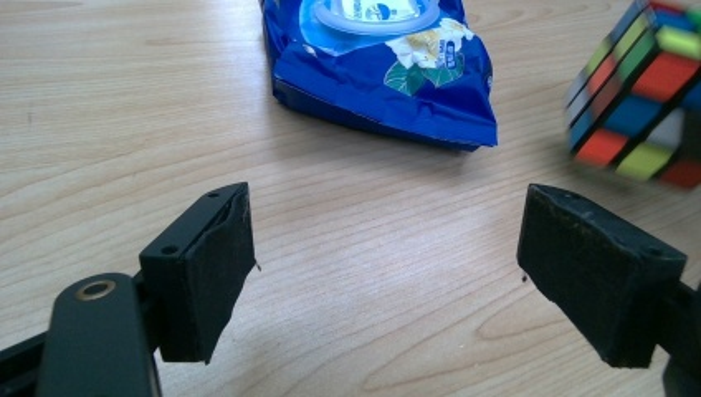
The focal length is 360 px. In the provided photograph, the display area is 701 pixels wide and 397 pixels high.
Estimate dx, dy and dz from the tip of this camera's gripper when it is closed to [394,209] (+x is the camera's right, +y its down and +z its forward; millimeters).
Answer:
(12, -2, 58)

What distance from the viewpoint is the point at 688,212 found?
0.197m

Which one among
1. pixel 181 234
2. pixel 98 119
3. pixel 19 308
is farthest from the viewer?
pixel 98 119

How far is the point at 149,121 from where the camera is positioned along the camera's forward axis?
7.25 inches

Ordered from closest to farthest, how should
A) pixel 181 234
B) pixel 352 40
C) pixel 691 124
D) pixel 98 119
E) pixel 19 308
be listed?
pixel 181 234, pixel 19 308, pixel 691 124, pixel 98 119, pixel 352 40

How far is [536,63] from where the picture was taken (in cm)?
27.1

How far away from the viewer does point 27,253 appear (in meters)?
0.137

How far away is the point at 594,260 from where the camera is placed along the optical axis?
70mm

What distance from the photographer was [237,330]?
13.1 centimetres

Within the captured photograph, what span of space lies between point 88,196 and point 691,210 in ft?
1.008

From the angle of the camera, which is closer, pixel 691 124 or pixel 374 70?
pixel 691 124

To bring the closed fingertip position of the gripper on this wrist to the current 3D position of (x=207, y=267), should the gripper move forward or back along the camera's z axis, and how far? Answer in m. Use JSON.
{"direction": "back", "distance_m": 0.040}

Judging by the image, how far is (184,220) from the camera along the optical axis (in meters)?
0.078

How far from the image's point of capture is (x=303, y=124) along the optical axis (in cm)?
19.7

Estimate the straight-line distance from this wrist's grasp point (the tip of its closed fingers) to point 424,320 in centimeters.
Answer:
5.3

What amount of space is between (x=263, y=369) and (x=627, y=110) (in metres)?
0.187

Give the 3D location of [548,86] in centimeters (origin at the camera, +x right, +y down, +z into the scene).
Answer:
(14.1, -8.0, 25.4)

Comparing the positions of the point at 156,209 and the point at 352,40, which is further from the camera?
the point at 352,40

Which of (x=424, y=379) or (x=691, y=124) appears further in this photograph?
(x=691, y=124)

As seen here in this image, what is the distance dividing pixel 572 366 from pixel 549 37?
271mm

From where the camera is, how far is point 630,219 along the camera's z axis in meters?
0.189

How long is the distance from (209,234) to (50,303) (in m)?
0.099

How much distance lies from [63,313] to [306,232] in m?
0.104

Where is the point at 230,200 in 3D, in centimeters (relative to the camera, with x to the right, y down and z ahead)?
(-2.9, 0.1, 8.8)

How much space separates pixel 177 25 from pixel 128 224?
155mm

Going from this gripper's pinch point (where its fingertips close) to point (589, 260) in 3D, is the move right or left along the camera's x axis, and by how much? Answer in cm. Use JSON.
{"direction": "right", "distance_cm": 3.8}

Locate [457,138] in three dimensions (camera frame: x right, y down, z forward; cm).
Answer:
(5.2, -2.9, 17.3)
